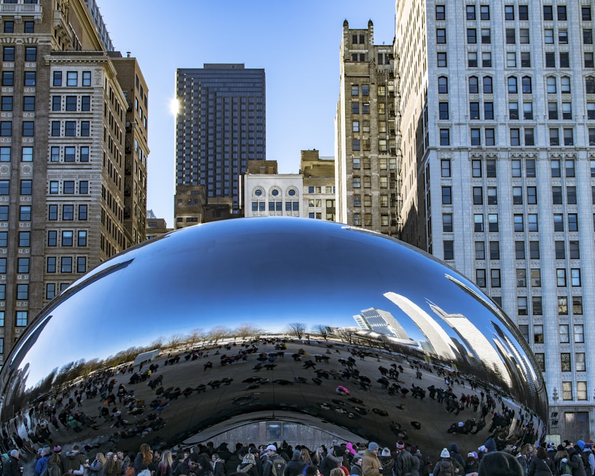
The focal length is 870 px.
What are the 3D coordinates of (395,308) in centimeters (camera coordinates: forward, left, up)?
(948, -107, -76)

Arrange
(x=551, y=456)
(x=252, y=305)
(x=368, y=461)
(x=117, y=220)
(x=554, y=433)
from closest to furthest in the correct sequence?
(x=252, y=305) < (x=368, y=461) < (x=551, y=456) < (x=554, y=433) < (x=117, y=220)

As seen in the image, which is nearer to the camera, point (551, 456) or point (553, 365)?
point (551, 456)

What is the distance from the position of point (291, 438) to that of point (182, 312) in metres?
15.6

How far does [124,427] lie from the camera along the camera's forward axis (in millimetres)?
9845

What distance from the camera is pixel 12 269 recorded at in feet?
221

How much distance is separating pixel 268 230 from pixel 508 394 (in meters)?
3.31

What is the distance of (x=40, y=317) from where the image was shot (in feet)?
32.9

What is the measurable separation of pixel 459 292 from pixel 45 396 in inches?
188

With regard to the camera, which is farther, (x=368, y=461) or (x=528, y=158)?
(x=528, y=158)

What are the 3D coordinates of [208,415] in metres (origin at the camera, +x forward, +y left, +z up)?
(10.65, 1.09, -2.17)

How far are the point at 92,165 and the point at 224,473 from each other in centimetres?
5835

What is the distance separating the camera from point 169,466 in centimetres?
1190

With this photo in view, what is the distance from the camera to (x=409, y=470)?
13.6 meters

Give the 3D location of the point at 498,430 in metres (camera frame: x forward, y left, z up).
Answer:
(9.95, -2.29, -2.19)

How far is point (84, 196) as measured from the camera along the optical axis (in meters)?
69.0

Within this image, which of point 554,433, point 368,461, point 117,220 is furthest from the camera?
point 117,220

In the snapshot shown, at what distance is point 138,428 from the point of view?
396 inches

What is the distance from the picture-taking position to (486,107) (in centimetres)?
7347

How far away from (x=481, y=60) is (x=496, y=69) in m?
1.49

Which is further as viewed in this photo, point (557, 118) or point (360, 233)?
point (557, 118)

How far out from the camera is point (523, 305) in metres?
68.7

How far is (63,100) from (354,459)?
62.5 meters
